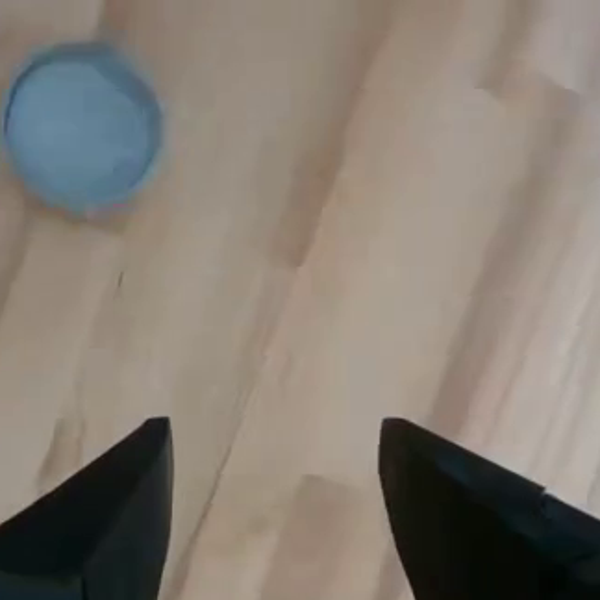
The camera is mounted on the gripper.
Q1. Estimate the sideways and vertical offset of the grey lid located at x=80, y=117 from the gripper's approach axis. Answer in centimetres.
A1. left by 8.0 cm, then up by 5.4 cm

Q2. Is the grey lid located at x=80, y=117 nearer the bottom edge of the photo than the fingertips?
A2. no

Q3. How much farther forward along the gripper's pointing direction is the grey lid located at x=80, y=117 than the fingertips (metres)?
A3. 0.207 m

